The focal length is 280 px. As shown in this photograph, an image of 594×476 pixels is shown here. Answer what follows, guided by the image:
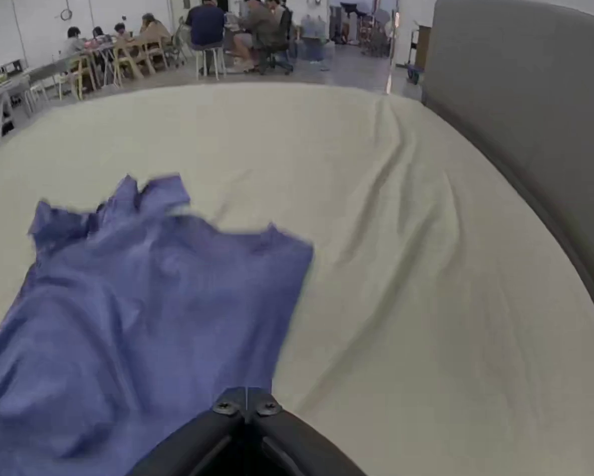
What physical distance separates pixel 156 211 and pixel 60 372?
0.270 m

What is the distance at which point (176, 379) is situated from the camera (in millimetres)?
225

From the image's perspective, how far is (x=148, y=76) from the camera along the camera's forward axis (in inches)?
156.90

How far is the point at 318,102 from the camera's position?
36.69 inches

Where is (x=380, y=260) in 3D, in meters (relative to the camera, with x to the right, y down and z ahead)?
(0.113, 0.029, 0.374)

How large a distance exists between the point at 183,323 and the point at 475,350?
0.336 meters

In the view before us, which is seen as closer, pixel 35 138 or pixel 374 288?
pixel 374 288

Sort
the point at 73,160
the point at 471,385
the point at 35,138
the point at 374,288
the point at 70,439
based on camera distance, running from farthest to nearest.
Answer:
1. the point at 35,138
2. the point at 73,160
3. the point at 374,288
4. the point at 471,385
5. the point at 70,439

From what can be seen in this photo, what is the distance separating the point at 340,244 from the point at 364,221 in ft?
0.237

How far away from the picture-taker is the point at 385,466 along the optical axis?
188 millimetres

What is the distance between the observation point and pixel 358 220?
436mm

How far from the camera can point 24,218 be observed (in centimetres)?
39.2

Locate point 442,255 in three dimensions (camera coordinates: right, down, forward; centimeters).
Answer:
(22.0, 2.2, 39.6)

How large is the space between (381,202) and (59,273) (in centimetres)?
51.4

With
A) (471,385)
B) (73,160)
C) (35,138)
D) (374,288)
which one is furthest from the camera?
(35,138)

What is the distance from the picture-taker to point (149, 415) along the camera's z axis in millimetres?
194

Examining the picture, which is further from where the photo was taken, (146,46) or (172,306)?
(146,46)

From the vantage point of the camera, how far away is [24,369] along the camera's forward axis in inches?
7.51

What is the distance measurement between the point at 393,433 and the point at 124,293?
32.8cm

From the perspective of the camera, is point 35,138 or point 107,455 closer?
point 107,455

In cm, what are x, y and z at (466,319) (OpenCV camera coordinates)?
(21.8, 9.4, 31.5)

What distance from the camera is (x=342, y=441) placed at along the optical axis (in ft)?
0.672

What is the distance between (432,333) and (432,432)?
113mm
